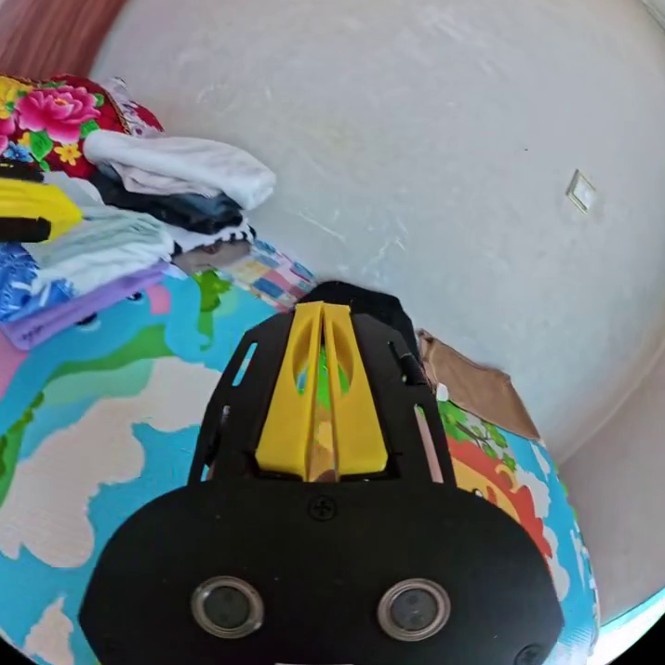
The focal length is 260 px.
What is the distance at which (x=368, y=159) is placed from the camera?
0.783 meters

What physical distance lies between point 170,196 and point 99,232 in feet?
0.845

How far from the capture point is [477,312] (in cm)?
97.0

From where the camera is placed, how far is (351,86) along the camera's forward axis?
657mm

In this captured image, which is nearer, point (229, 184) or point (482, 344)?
point (229, 184)

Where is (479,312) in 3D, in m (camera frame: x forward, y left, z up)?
(0.966, -0.593, 0.072)

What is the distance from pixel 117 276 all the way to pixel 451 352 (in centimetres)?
110.5

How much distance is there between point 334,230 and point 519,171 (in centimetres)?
73.4

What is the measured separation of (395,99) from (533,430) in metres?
1.251

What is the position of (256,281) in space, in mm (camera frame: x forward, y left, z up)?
(756, 229, 152)

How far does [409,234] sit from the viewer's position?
0.884 metres

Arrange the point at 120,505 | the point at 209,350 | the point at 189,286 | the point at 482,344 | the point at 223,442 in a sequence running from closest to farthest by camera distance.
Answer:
the point at 223,442 < the point at 120,505 < the point at 209,350 < the point at 189,286 < the point at 482,344

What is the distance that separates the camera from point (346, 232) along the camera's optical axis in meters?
0.920

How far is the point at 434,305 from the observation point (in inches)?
39.08

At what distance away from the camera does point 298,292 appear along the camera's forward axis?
0.847 metres

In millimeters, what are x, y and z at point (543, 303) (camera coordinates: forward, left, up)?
(886, -881, 98)

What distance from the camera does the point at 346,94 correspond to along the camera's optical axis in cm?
67.5

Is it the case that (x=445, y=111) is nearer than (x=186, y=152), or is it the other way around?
(x=186, y=152)

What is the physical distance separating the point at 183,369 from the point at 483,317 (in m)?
1.046

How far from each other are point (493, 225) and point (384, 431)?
1.013 metres

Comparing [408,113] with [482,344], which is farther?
[482,344]

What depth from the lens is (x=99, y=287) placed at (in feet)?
1.139

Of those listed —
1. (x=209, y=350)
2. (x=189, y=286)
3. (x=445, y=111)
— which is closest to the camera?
(x=209, y=350)
